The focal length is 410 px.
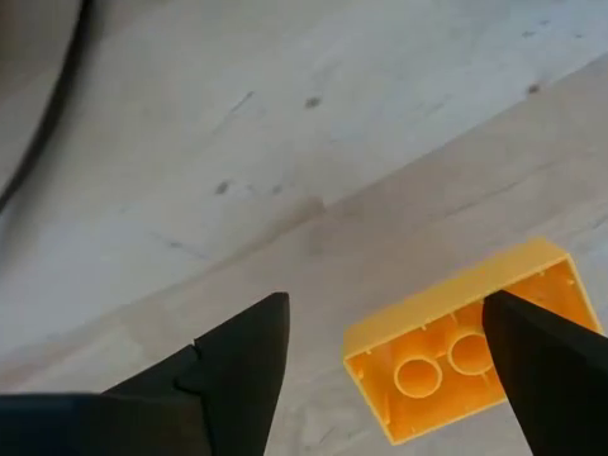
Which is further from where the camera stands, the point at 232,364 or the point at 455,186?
the point at 455,186

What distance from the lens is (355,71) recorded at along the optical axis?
15.4 centimetres

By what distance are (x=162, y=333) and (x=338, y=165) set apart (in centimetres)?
9.7

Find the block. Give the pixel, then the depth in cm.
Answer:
(476,342), 10.6 cm

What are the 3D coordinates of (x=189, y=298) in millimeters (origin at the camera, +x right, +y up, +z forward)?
(-45, -28, 168)

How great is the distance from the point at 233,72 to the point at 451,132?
8.6 centimetres

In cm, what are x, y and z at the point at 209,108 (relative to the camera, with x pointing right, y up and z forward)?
(-3.5, 4.5, 15.8)

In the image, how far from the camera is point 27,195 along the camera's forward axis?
0.545ft

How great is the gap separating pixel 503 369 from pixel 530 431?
0.045 ft

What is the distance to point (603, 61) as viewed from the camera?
0.15 m

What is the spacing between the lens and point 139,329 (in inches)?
6.73

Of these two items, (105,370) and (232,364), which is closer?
(232,364)

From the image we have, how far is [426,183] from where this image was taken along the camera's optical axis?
0.517ft

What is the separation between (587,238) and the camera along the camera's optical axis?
0.16m

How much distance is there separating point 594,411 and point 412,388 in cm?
5.1

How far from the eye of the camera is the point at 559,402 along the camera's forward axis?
0.226 ft

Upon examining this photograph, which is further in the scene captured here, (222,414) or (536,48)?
(536,48)

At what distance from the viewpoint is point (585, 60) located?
148 mm
